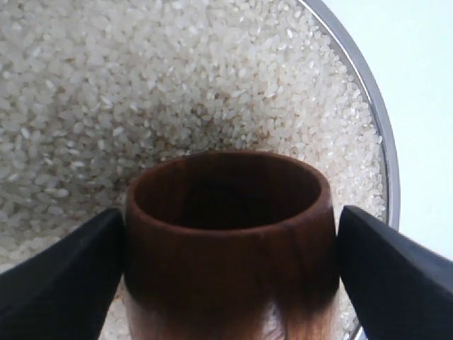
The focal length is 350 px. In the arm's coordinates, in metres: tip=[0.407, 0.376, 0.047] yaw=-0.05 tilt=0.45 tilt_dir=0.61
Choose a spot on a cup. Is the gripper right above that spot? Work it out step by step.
Cup: pixel (230, 256)
Where the gripper would land: (230, 253)
Gap right in the picture ≈ -0.015 m
Gap up in the picture ≈ 0.013 m
Picture right, in the arm's axes = (cos(yaw), sin(yaw)) = (cos(-0.05), sin(-0.05)) = (0.999, -0.050)
Picture up, in the arm's axes = (-sin(yaw), cos(yaw)) = (0.050, 0.999)
Move = gap right · picture right + gap up · picture up = -0.015 · (0.999, -0.050) + 0.013 · (0.050, 0.999) = (-0.014, 0.014) m
New position = tip + move = (0.407, 0.376) + (-0.014, 0.014) = (0.393, 0.390) m
Length of the move = √((-0.014)² + 0.014²) = 0.01980 m
Lined up (within 0.02 m)? 0.01980 < 0.02, so yes
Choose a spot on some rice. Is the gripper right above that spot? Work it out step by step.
Rice: pixel (142, 85)
Where the gripper would land: (230, 253)
Gap right in the picture ≈ -0.027 m
Gap up in the picture ≈ 0.058 m
Picture right, in the arm's axes = (cos(yaw), sin(yaw)) = (cos(-0.05), sin(-0.05)) = (0.999, -0.050)
Picture up, in the arm's axes = (-sin(yaw), cos(yaw)) = (0.050, 0.999)
Move = gap right · picture right + gap up · picture up = -0.027 · (0.999, -0.050) + 0.058 · (0.050, 0.999) = (-0.024, 0.059) m
New position = tip + move = (0.407, 0.376) + (-0.024, 0.059) = (0.383, 0.435) m
Length of the move = √((-0.024)² + 0.059²) = 0.064 m
Lined up (within 0.02 m)? 0.064 ≥ 0.02, so no
